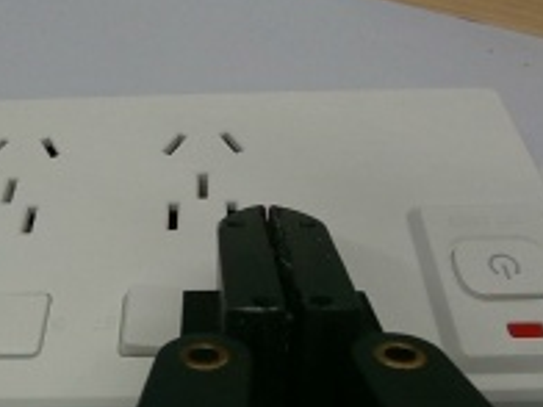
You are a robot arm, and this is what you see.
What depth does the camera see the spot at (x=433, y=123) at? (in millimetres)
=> I'd estimate 152 millimetres.
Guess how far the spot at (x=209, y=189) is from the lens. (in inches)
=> 5.3 inches from the camera.
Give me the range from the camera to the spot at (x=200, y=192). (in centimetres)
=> The spot at (x=200, y=192) sits about 13.7 centimetres away.
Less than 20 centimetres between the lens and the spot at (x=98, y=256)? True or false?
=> true
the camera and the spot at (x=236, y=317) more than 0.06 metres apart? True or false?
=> true
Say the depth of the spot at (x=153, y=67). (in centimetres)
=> Close to 20.7 centimetres.
